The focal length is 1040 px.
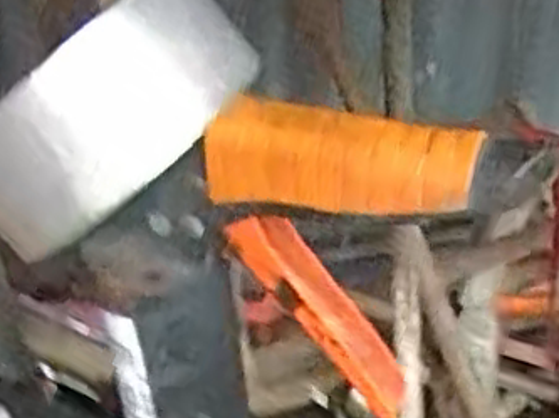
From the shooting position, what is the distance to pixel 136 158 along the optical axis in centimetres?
32.4

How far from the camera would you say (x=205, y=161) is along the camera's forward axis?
327mm

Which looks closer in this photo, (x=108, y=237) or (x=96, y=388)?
(x=108, y=237)

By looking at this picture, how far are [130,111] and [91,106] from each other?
1.2 cm

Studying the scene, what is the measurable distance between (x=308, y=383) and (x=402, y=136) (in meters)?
0.466

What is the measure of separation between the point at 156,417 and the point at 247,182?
0.124 m

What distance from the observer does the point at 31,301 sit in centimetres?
75.3

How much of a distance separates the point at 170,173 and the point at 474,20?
479 mm

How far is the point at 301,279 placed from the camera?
363 mm

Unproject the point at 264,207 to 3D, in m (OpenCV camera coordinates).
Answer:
(-0.005, -0.001, 0.331)

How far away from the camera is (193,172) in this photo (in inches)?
13.13

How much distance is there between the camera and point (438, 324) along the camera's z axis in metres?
0.621

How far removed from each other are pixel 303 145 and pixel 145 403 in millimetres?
140

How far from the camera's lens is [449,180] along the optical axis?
0.967ft

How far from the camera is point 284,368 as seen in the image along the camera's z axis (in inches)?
29.23

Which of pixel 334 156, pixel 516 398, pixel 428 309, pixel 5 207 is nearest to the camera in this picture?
pixel 334 156

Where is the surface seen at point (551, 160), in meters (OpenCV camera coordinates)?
(0.074, -0.013, 0.284)

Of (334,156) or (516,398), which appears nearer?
(334,156)

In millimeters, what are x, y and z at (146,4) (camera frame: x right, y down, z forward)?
(-41, -64, 324)

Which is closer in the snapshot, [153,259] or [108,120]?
[108,120]

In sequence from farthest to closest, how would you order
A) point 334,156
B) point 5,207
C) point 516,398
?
point 516,398, point 5,207, point 334,156

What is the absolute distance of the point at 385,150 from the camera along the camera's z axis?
0.303 meters

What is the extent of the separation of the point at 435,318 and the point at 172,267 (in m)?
0.295
